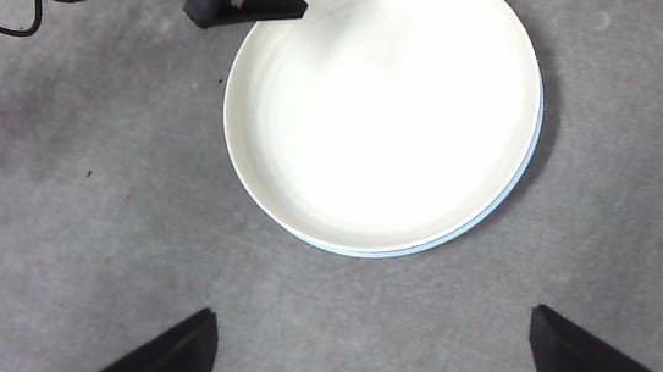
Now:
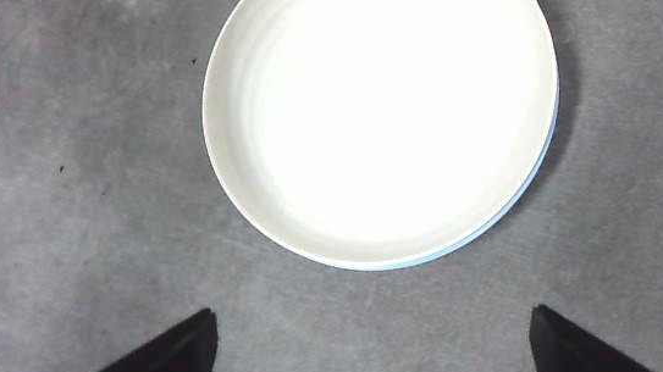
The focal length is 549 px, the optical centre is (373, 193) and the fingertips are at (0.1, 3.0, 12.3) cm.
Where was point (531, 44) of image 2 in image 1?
[519, 67]
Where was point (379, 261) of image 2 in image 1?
[388, 247]
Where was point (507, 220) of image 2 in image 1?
[503, 228]
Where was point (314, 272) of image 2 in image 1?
[324, 273]
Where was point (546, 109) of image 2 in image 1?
[529, 124]
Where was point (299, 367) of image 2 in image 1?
[307, 360]
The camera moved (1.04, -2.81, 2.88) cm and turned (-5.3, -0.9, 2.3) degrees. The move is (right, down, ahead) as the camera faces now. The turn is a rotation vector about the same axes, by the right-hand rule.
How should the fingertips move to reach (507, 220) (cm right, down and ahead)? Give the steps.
Same point in image 1: (503, 228)
Lens distortion: small
Without the rotation = (503, 228) rotated by (5.3, 0.9, -2.3) degrees = (512, 172)
Disparity in y = 172 − 220 = -48 px
Pixels from centre = 172 − 193 = -21 px
Depth = (focal length × move down − pixels from centre × move ahead) / disparity = (549 × (-2.81) − (-21) × 2.88) / (-48) = (-1542.69 − (-60.48)) / (-48) = -1482.21 / (-48) = 30.9 cm
Right of the camera = (x − centre x) × depth / focal length = (507 − 373) × 30.9 / 549 = 7.5 cm
Down from the camera = (y − centre y) × depth / focal length = (220 − 193) × 30.9 / 549 = 1.5 cm
From the fingertips = (right, down, depth) − fingertips = (7.5, 1.5, 30.9) − (0.1, 3.0, 12.3) = (7.4, -1.5, 18.6) cm
Between the fingers? no
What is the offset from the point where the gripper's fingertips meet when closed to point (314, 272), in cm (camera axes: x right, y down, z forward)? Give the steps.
Same point in image 1: (324, 273)
Lens distortion: small
Without the rotation = (324, 273) rotated by (5.3, 0.9, -2.3) degrees = (335, 223)
Disparity in y = 223 − 272 = -49 px
Pixels from centre = 223 − 193 = 30 px
Depth = (focal length × move down − pixels from centre × move ahead) / disparity = (549 × (-2.81) − 30 × 2.88) / (-49) = (-1542.69 − 86.4) / (-49) = -1629.09 / (-49) = 33.2 cm
Right of the camera = (x − centre x) × depth / focal length = (314 − 373) × 33.2 / 549 = -3.6 cm
Down from the camera = (y − centre y) × depth / focal length = (272 − 193) × 33.2 / 549 = 4.8 cm
From the fingertips = (right, down, depth) − fingertips = (-3.6, 4.8, 33.2) − (0.1, 3.0, 12.3) = (-3.7, 1.8, 20.9) cm
Between the fingers? no
